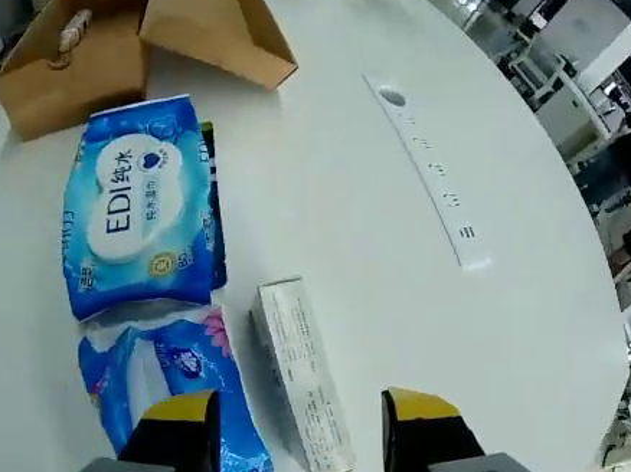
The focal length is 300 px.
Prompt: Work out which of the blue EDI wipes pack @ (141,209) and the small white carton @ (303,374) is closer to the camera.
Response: The small white carton.

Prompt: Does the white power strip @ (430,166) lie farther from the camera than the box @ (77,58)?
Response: Yes.

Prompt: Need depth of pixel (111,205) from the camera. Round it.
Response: Roughly 7 inches.

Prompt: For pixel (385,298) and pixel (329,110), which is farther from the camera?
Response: Pixel (329,110).

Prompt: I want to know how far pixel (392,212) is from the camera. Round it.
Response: Roughly 12 inches.

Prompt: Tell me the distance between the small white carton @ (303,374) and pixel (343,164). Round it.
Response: Roughly 8 inches.

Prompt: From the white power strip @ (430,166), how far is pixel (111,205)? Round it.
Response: Roughly 13 inches.

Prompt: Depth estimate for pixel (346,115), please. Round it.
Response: Roughly 13 inches.

